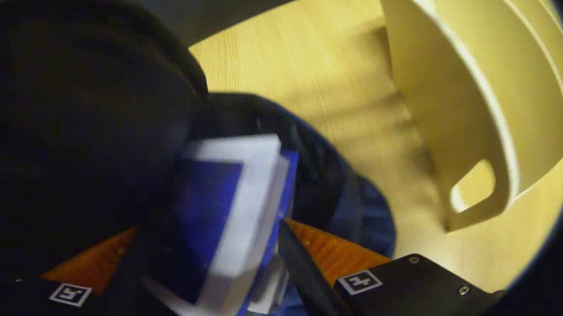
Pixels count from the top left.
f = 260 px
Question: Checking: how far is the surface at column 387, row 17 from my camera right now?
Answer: 7.4 inches

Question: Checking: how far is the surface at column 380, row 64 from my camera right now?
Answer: 12.4 inches

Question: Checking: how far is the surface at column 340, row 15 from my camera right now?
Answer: 14.6 inches

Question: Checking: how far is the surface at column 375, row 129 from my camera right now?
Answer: 11.4 inches

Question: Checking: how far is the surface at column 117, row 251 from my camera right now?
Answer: 3.9 inches

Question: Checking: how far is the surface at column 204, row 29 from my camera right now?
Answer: 17.4 inches

